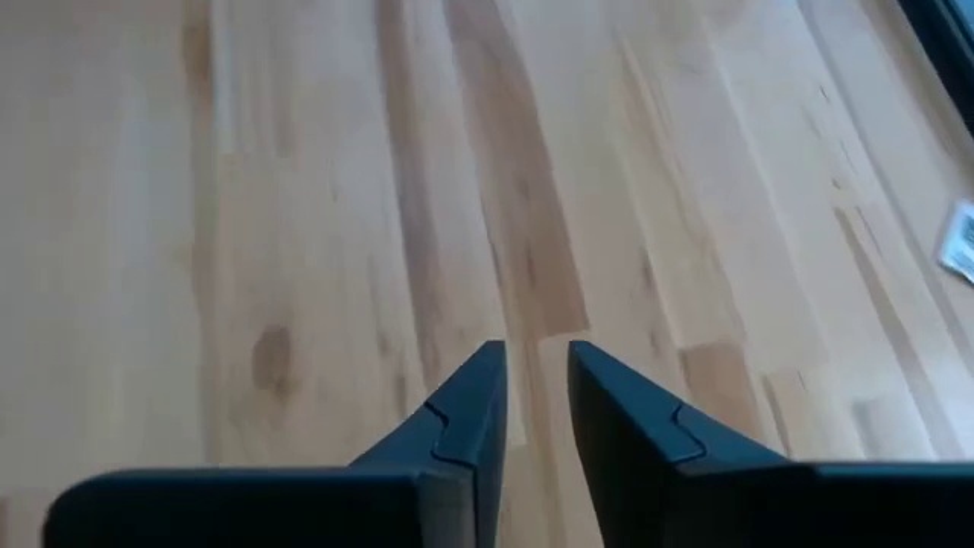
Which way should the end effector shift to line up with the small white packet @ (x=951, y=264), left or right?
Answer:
right
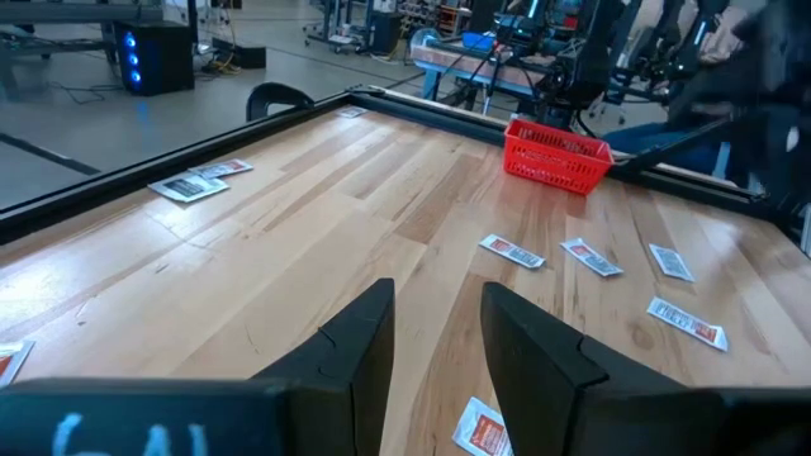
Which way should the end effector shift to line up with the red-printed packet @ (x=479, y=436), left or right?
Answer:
right
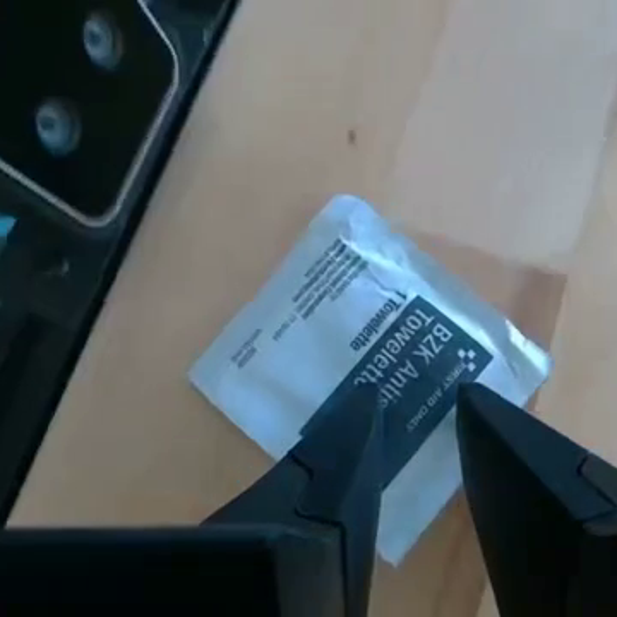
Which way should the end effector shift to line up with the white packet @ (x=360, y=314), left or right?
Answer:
left
